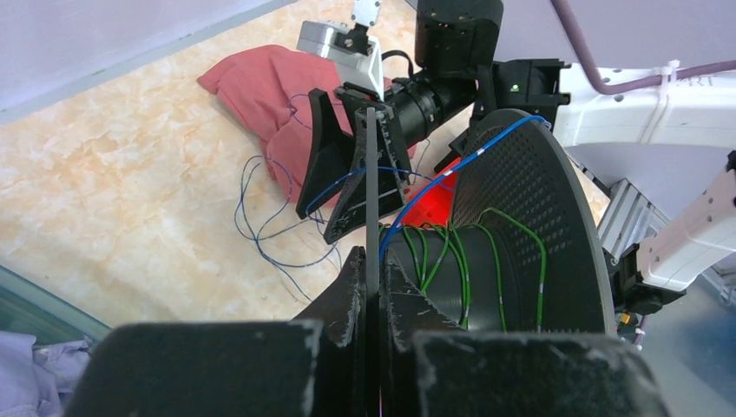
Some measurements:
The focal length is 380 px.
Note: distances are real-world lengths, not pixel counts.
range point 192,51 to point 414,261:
0.57 meters.
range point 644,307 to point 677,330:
0.25 meters.
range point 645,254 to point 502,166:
0.47 meters.
